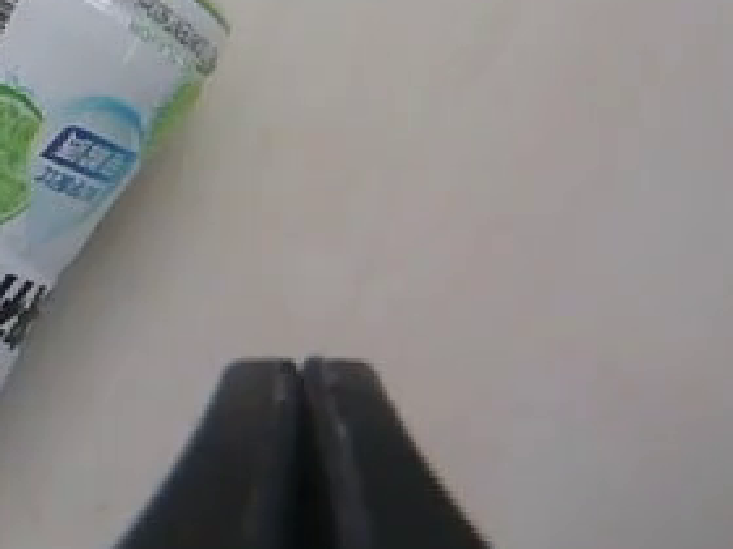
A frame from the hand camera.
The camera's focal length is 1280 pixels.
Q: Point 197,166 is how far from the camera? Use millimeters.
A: 373
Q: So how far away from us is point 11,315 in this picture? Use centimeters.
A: 31.6
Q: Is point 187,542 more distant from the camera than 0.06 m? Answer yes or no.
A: yes
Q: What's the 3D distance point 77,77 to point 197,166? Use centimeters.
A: 7.3
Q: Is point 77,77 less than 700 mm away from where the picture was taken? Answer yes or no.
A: yes
